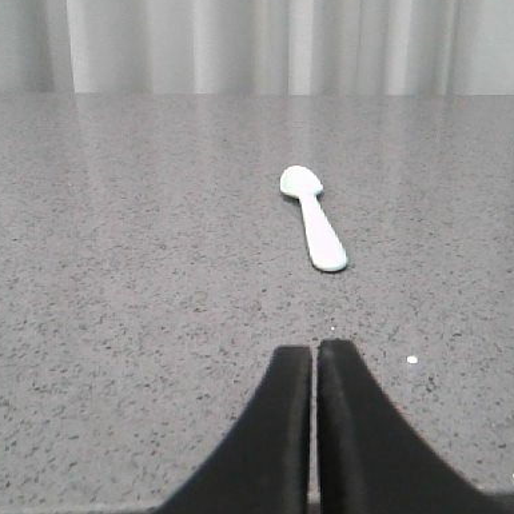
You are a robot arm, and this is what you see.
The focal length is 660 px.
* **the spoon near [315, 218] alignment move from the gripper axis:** Right: 9 mm, then down: 94 mm.
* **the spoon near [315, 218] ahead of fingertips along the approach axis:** 322 mm.
